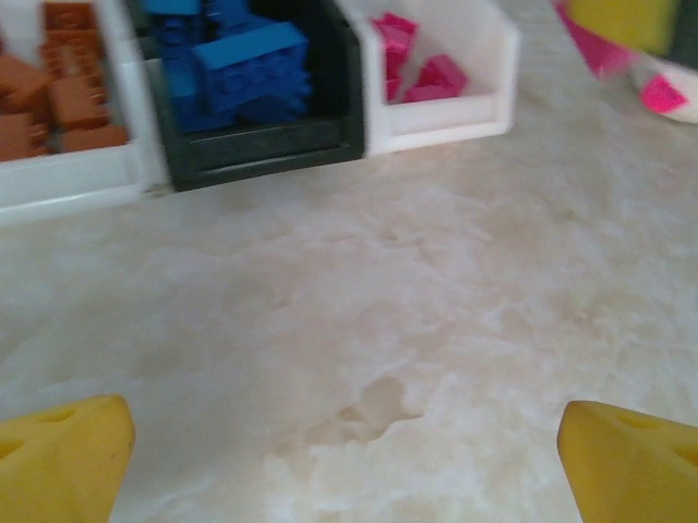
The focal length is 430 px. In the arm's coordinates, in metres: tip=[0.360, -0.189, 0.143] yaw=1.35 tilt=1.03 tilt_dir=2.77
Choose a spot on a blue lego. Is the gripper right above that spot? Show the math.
Blue lego: pixel (245, 65)
Spot straight below the gripper: (276, 477)
Error right in the picture ~ -0.044 m
Error up in the picture ~ 0.207 m
Picture right, in the arm's axes = (cos(yaw), sin(yaw)) = (cos(1.35), sin(1.35)) = (0.219, 0.976)
Picture up, in the arm's axes = (-sin(yaw), cos(yaw)) = (-0.976, 0.219)
Move = error right * picture right + error up * picture up = -0.044 * (0.219, 0.976) + 0.207 * (-0.976, 0.219) = (-0.212, 0.002) m
Target = tip + move = (0.360, -0.189) + (-0.212, 0.002) = (0.148, -0.187) m
Distance to move = sqrt((-0.212)**2 + 0.002**2) = 0.212 m
Lined up (within 0.02 m)? 0.212 >= 0.02, so no
